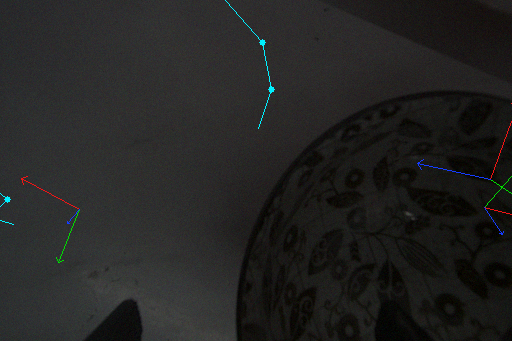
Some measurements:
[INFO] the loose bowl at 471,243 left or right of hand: right
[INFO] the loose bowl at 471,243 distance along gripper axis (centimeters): 2.9
